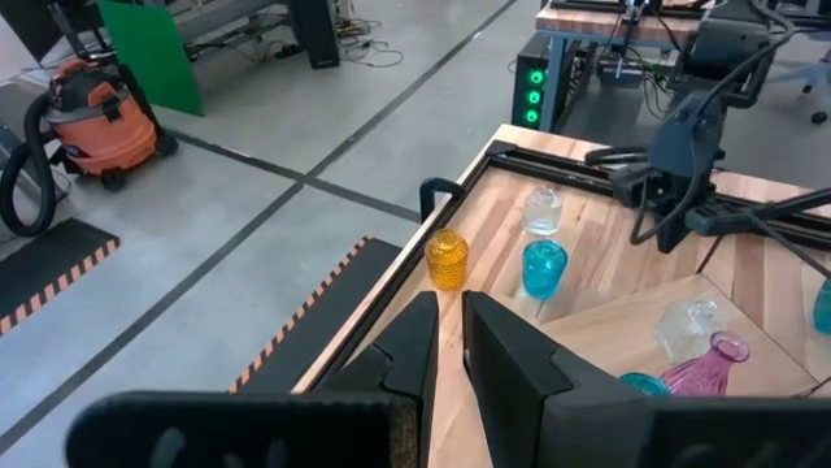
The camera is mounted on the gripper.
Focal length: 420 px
length estimate for the yellow vase at (446, 252) = 0.1 m
depth order the yellow vase at (446, 252) vs the orange shop vacuum at (94, 109) - farther = The orange shop vacuum
estimated 3D distance, the orange shop vacuum at (94, 109) to the yellow vase at (446, 252) = 2.6 m
